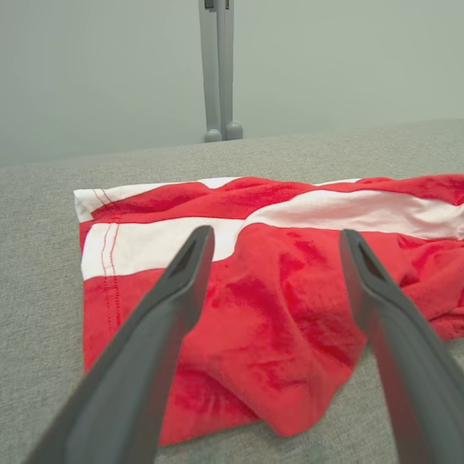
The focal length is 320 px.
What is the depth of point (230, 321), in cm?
15.7
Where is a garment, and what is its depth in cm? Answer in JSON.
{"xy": [274, 343], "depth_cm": 14.7}
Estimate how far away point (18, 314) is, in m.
0.18
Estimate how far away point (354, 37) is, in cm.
69.5
